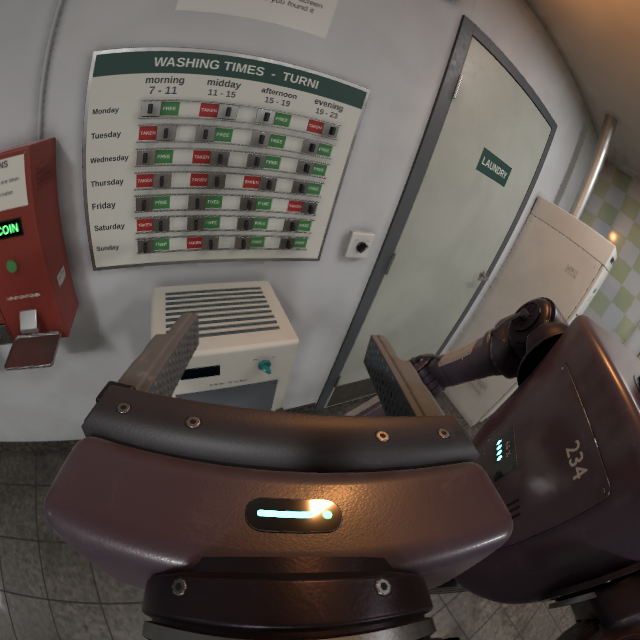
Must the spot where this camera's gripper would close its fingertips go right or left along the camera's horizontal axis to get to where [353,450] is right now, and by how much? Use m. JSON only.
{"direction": "right", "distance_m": 0.029}

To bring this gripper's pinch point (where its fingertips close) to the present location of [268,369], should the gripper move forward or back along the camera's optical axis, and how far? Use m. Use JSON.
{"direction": "forward", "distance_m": 0.509}

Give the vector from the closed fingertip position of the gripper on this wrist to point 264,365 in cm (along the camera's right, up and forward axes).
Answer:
(-11.3, -9.9, 50.4)

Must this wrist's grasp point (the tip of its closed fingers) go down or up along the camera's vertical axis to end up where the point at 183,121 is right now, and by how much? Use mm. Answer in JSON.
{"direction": "up", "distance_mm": 470}

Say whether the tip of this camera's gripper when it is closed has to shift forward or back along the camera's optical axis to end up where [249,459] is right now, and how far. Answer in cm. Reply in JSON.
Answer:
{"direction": "back", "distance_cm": 10.5}

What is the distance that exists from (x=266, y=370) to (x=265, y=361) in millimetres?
22

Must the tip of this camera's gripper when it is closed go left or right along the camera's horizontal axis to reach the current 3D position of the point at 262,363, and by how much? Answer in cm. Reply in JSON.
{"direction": "left", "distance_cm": 11.8}

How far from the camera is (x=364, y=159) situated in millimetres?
761

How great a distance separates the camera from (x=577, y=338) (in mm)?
212

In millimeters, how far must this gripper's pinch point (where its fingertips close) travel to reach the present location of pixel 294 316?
930

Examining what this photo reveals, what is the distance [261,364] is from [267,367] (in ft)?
0.060

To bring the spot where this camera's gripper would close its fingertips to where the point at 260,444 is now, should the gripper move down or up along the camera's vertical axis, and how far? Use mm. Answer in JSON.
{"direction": "down", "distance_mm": 19}

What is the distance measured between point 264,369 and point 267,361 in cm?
2.4

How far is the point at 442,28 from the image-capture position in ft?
1.592

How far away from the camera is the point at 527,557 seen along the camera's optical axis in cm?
13.7

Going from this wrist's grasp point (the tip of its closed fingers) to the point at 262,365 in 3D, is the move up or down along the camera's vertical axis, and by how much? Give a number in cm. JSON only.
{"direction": "down", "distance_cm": 9.8}

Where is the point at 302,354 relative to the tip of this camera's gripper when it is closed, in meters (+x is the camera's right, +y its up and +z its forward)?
(-0.059, -0.146, 1.109)

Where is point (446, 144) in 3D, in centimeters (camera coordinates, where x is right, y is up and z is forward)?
(45.9, 63.6, 81.0)

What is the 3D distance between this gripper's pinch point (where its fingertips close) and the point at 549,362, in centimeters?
31.3

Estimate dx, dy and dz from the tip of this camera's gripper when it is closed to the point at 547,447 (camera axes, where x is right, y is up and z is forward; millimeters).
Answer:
(241, -112, 27)
